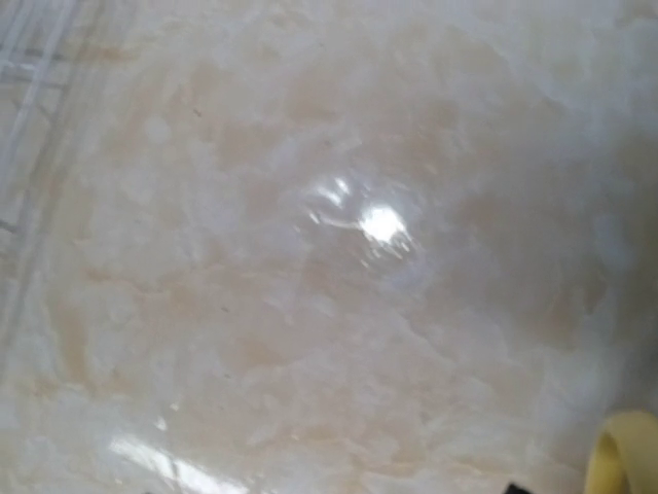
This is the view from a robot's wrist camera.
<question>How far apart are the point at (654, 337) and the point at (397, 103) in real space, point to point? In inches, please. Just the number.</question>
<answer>5.9</answer>
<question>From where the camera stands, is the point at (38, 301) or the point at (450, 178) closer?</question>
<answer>point at (450, 178)</answer>
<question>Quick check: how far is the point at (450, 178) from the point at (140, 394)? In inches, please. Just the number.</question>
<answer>7.2</answer>
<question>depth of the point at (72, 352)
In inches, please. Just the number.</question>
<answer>10.5</answer>
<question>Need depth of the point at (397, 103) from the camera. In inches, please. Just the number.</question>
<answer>9.2</answer>
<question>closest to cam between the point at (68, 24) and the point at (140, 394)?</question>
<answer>point at (140, 394)</answer>
